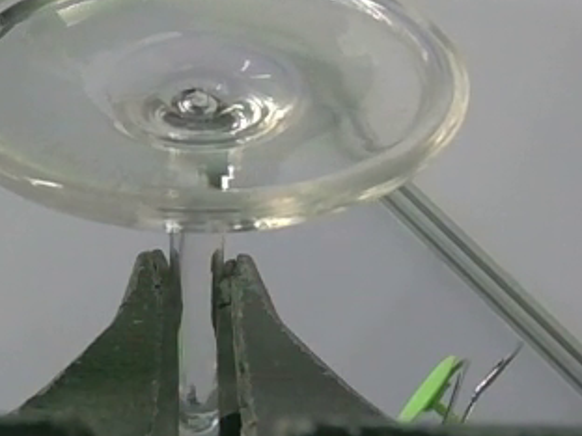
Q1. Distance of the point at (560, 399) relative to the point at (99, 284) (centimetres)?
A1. 51.5 centimetres

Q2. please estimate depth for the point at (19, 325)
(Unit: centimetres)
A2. 79.1 centimetres

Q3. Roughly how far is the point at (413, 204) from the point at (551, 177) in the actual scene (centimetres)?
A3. 18.1 centimetres

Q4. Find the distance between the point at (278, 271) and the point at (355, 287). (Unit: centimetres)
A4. 8.8 centimetres

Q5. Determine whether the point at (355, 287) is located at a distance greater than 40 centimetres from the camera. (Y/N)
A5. Y

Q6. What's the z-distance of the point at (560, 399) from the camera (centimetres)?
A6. 91.8 centimetres

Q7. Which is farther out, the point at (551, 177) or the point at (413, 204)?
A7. The point at (413, 204)

